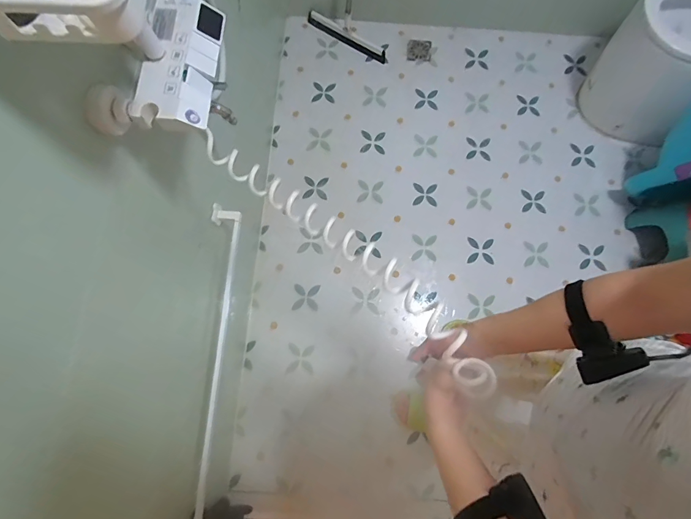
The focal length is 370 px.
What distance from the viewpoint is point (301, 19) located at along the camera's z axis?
149.6 centimetres

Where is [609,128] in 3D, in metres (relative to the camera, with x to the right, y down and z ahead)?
(0.963, -0.474, 1.337)

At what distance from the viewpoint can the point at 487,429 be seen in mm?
752

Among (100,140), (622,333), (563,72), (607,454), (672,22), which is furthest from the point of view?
(563,72)

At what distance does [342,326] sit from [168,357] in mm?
582

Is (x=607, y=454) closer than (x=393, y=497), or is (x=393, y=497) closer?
(x=607, y=454)

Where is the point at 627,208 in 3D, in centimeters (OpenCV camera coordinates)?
(99.8, -17.8, 128.9)

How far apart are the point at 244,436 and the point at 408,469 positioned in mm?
521

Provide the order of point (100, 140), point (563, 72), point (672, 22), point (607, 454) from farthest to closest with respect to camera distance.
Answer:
point (563, 72) > point (672, 22) > point (100, 140) > point (607, 454)

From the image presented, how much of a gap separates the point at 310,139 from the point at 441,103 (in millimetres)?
517

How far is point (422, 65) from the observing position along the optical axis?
148.9 centimetres

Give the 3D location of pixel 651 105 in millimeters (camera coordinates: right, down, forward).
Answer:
(994, -497, 1190)

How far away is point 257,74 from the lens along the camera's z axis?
1400 millimetres

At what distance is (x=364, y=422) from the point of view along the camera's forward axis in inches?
47.32

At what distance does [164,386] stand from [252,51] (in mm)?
1197

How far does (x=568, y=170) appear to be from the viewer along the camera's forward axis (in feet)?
4.446

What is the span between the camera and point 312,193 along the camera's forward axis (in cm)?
134.3

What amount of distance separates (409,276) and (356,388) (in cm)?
40.9

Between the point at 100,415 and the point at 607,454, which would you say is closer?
the point at 607,454

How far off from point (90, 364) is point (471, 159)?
127.5 cm

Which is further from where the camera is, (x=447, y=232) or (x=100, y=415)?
(x=447, y=232)

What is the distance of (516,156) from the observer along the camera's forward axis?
1.376 m

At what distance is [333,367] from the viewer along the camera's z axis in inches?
48.48
